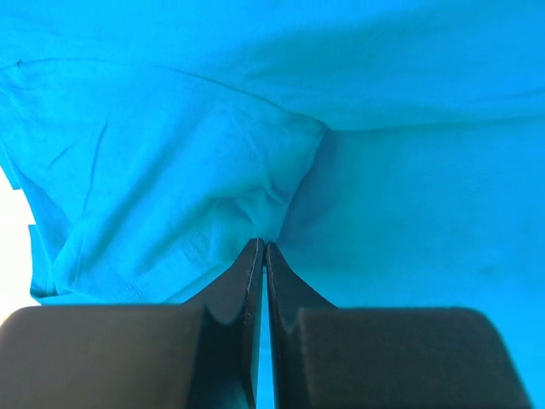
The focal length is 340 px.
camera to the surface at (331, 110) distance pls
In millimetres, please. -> Its depth is about 131 millimetres.
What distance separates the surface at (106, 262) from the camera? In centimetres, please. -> It's about 21.7 centimetres away.
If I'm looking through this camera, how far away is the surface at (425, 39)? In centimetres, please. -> I'd estimate 11.3 centimetres.
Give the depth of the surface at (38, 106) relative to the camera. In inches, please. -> Somewhere near 7.2 inches.
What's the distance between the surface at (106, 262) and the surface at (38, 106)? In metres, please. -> Just about 0.101 metres.
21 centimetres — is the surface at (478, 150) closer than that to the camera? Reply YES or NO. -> YES
